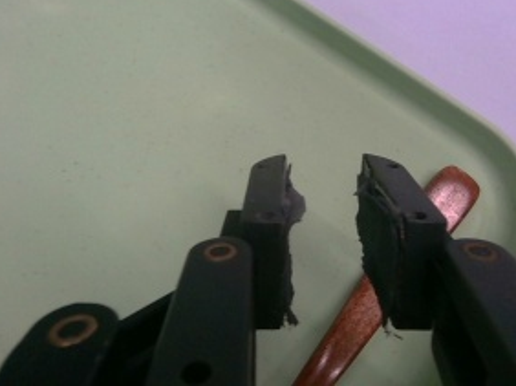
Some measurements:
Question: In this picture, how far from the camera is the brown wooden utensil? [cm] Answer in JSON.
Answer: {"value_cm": 13.9}

